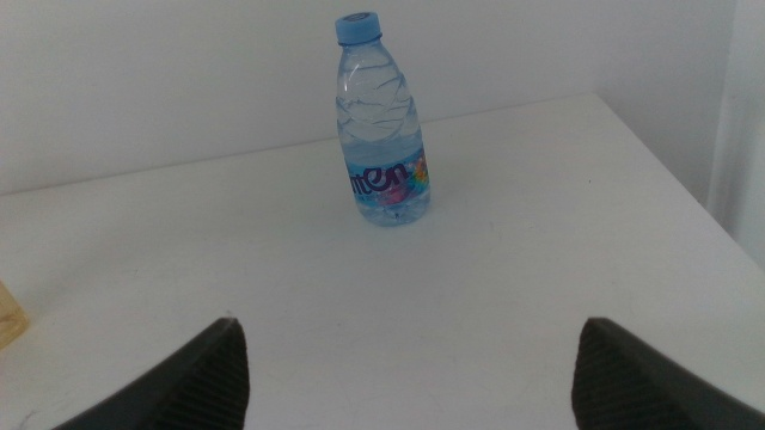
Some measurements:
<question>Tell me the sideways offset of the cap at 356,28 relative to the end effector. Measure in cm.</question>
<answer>left by 2.6 centimeters</answer>
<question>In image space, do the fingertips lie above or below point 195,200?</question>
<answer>below</answer>
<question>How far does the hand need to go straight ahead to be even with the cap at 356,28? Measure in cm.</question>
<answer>30.0 centimeters</answer>
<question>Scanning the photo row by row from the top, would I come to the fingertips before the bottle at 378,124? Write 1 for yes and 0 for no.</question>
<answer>0</answer>
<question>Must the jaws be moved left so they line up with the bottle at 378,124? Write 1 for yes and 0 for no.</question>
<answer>1</answer>
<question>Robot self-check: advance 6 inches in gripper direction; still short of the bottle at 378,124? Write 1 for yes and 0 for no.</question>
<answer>1</answer>
